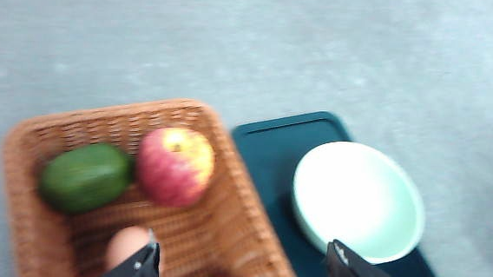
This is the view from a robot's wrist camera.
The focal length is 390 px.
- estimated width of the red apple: 7 centimeters
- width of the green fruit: 6 centimeters
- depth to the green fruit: 34 centimeters
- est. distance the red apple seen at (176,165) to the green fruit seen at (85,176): 8 centimeters
